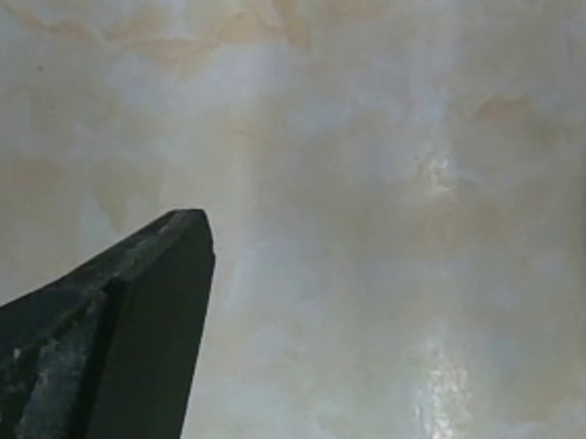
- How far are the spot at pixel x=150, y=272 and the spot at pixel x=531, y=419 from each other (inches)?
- 8.6 in.
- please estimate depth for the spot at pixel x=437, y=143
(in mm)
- 294 mm.
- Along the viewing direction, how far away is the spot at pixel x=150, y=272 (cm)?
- 12.4 cm.
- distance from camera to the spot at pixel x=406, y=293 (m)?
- 0.295 m.
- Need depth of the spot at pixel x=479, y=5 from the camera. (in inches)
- 11.5 in.
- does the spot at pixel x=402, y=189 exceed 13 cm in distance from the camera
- Yes.
